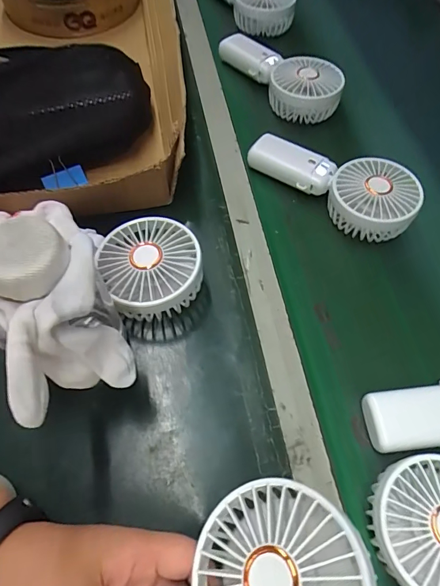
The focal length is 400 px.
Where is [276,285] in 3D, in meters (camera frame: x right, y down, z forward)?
(0.053, -0.007, 0.373)

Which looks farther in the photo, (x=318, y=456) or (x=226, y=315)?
(x=226, y=315)

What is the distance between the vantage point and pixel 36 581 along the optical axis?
0.20 m

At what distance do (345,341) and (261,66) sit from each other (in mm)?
377

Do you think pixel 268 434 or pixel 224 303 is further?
pixel 224 303

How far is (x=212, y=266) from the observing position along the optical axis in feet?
1.24

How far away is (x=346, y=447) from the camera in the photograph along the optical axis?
0.32 m

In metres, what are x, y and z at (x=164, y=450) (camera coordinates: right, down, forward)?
(-0.042, 0.119, 0.299)

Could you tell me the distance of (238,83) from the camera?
21.78 inches

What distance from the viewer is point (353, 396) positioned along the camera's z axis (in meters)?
0.35

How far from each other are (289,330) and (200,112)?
0.30 meters

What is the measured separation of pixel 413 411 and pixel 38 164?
0.39 meters

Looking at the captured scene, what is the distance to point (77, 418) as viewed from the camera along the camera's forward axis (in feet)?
1.07

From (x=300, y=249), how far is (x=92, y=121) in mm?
252

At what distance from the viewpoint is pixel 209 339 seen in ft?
1.12

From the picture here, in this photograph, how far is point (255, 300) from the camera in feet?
1.21

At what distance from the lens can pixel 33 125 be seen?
1.248ft

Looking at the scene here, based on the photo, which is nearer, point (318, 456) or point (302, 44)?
point (318, 456)

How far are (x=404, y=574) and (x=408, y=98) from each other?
1.782ft

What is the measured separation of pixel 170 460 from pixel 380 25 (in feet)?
2.08

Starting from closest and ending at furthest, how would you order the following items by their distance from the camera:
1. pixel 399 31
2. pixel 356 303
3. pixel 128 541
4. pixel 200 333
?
1. pixel 128 541
2. pixel 200 333
3. pixel 356 303
4. pixel 399 31

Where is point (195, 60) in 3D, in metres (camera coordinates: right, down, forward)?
(-0.037, -0.356, 0.607)

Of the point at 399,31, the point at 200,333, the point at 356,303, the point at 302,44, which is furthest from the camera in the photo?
the point at 302,44
